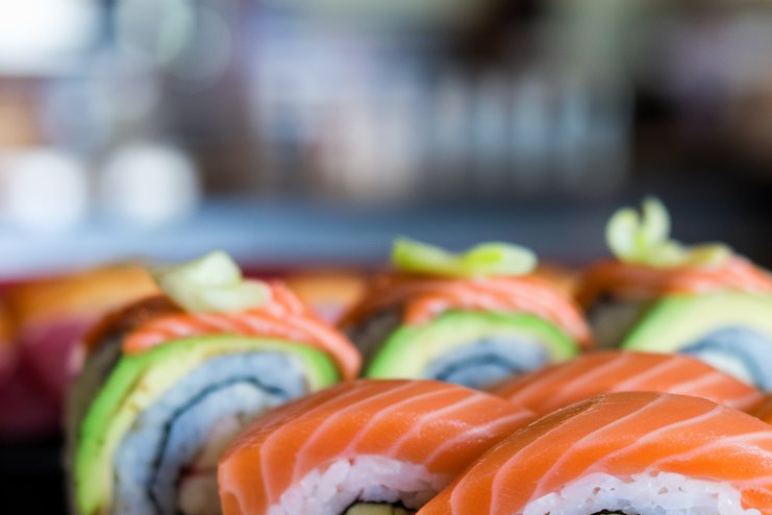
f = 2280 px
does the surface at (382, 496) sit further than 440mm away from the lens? nope
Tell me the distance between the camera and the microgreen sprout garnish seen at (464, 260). 417mm
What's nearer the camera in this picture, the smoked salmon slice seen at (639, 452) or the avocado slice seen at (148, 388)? the smoked salmon slice
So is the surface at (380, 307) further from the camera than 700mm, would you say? nope
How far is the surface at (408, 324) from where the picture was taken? 402mm
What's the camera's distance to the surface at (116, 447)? 385mm
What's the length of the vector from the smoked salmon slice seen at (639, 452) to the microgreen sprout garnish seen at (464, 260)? 112mm
